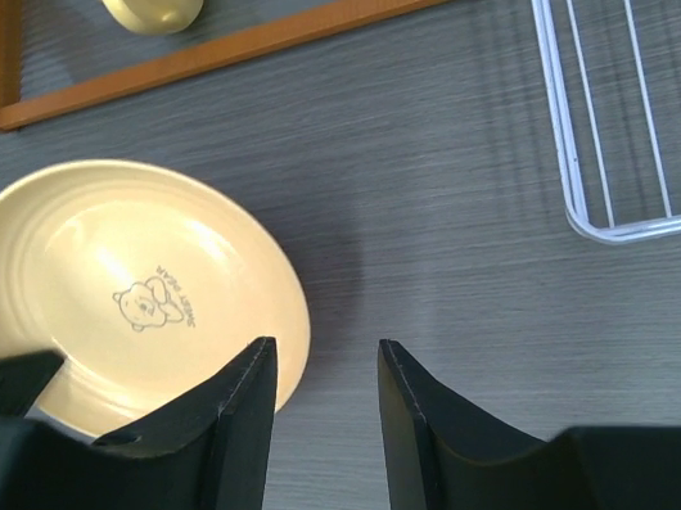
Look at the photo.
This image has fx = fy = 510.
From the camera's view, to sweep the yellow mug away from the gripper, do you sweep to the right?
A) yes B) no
B)

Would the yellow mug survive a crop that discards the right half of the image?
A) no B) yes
B)

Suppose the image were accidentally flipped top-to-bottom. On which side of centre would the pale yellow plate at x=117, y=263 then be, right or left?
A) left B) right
A)

